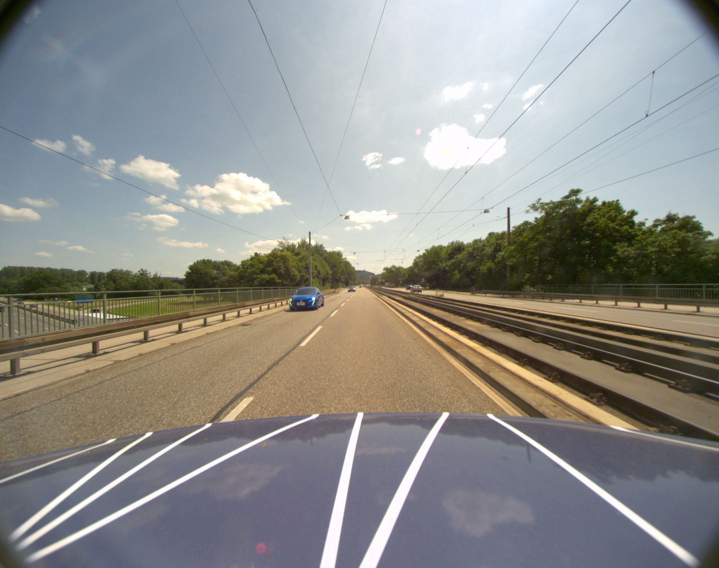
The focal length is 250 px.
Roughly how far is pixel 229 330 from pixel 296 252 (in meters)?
66.8

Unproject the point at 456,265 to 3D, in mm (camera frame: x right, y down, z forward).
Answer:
(23882, -5290, 62870)

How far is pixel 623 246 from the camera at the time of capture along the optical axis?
21522 mm

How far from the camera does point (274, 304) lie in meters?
16.2

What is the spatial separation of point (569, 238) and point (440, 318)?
23.2 meters

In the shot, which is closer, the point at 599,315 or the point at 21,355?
the point at 21,355

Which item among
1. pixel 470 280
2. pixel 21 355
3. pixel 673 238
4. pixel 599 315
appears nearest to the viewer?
pixel 21 355

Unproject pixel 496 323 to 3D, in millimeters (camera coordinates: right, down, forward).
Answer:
(5151, 1389, 9608)

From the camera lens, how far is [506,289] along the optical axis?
37383 millimetres

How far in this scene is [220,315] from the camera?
404 inches

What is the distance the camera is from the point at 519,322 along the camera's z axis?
9735 millimetres

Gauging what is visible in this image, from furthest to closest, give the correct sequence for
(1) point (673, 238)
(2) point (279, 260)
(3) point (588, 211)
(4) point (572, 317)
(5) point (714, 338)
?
(2) point (279, 260) → (3) point (588, 211) → (1) point (673, 238) → (4) point (572, 317) → (5) point (714, 338)

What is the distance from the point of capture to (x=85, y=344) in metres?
5.31

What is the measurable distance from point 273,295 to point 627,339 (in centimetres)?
2537

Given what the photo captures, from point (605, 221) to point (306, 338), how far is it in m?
29.6

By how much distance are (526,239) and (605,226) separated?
8.50m

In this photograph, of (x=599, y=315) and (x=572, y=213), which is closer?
(x=599, y=315)

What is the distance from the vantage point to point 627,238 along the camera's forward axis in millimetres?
23172

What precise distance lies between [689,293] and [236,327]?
30.0 meters

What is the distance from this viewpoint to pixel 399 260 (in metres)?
42.5

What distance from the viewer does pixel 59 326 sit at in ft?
25.8

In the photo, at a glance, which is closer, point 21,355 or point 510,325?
point 21,355

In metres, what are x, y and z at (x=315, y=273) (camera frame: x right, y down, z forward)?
(-9.77, -2.86, 54.46)
